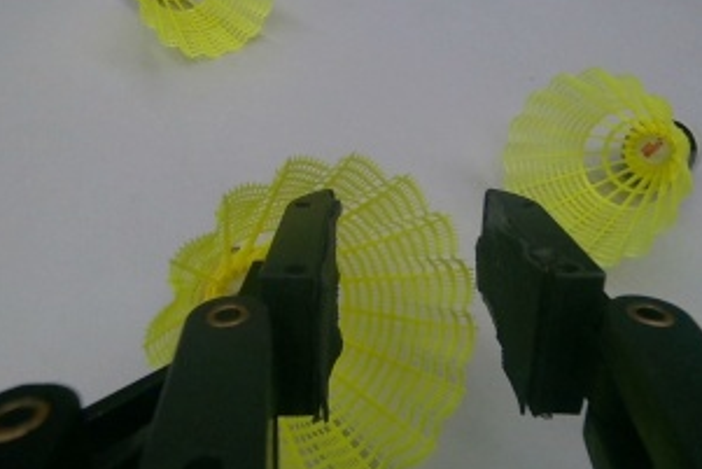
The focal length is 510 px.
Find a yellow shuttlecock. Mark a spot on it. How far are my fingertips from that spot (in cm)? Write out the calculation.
Where the fingertips would meet: at (407, 227), depth ≈ 11.2 cm
Yellow shuttlecock: at (600, 148), depth ≈ 20.1 cm
Forward = object depth - fingertip depth = 20.1 - 11.2 = 8.9 cm
Right of the fingertips ≈ 8.4 cm
Down from the fingertips ≈ -2.6 cm
Distance = sqrt(forward^2 + right^2 + down^2) = sqrt(8.9^2 + 8.4^2 + (-2.6)^2) = 12.5 cm
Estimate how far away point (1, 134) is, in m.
0.19
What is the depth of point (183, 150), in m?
0.20
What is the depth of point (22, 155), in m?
0.19
